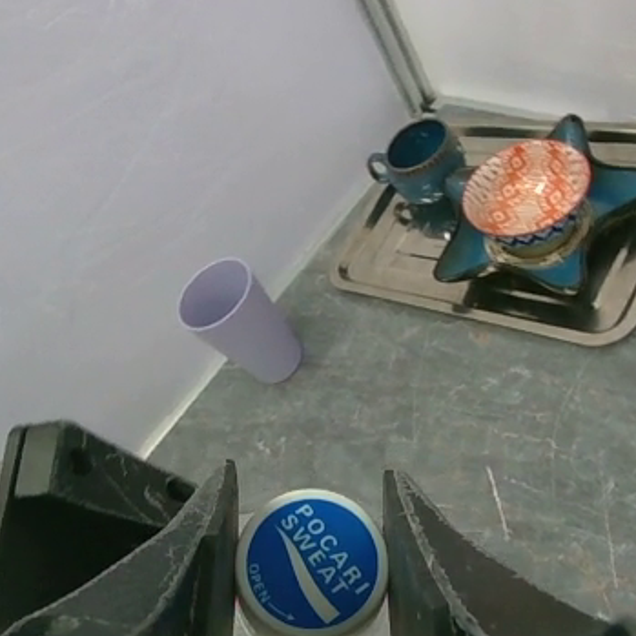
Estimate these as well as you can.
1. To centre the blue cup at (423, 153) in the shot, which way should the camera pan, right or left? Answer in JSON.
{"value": "right"}
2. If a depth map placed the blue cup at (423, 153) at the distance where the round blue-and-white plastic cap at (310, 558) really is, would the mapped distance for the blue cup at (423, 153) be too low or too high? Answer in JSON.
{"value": "too low"}
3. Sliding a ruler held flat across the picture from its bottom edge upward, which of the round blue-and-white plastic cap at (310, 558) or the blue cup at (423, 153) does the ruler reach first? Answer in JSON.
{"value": "the round blue-and-white plastic cap"}
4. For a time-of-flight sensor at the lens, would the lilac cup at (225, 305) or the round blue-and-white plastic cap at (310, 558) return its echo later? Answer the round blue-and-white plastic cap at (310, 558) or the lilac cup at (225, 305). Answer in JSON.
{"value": "the lilac cup"}
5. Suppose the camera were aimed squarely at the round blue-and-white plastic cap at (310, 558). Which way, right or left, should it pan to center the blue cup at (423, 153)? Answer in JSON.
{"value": "right"}
